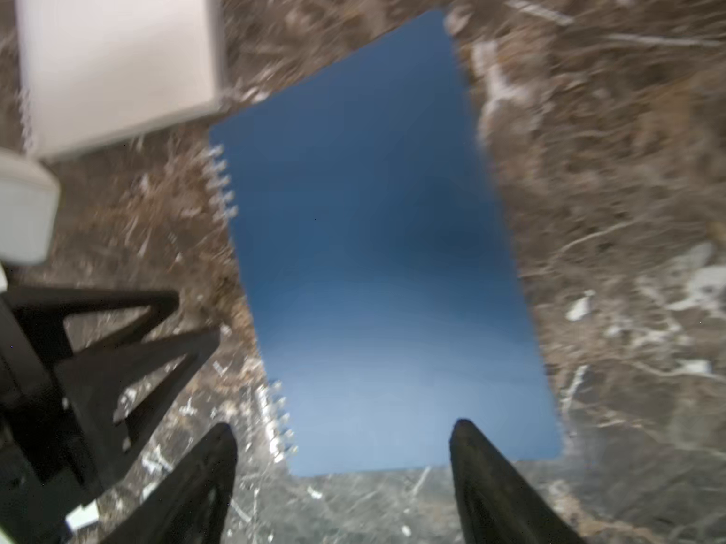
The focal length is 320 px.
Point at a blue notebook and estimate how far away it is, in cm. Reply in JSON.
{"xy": [398, 343], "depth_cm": 17.9}
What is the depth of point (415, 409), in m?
0.177
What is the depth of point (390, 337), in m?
0.180
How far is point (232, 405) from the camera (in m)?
0.217
